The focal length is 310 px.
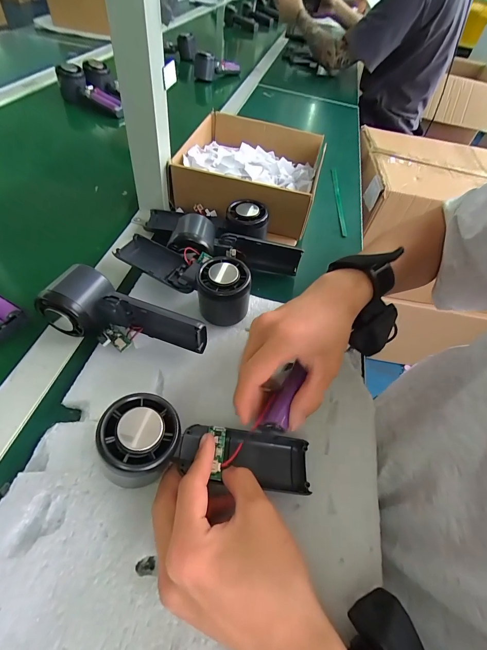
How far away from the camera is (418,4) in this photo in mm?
856

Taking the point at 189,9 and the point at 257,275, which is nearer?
the point at 257,275

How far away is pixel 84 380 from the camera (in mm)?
282

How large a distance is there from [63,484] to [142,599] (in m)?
0.097

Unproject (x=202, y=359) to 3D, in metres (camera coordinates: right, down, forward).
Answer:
(-0.041, 0.035, 0.309)

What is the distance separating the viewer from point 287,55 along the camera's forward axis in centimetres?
110.8

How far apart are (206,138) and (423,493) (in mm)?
581

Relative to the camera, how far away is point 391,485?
279 millimetres

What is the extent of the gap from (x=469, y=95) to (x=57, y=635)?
1939 millimetres

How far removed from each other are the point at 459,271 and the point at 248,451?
27.5 cm

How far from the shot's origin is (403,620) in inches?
7.31

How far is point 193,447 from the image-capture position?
0.773 ft

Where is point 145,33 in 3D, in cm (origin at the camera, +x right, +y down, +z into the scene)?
(-9.5, -28.5, 30.2)

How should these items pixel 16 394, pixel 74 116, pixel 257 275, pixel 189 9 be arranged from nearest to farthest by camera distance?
pixel 16 394 < pixel 257 275 < pixel 74 116 < pixel 189 9

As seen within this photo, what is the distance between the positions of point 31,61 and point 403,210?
133.0 centimetres

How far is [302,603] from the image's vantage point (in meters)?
0.164

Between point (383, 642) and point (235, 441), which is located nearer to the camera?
point (383, 642)

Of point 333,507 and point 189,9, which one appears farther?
point 189,9

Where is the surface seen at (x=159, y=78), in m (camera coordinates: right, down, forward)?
(-0.094, -0.275, 0.345)

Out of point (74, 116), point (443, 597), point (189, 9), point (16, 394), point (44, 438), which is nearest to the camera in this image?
point (443, 597)

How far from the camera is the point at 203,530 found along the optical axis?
17.7 centimetres

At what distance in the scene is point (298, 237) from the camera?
1.492 ft

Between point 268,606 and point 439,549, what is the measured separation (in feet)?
0.465
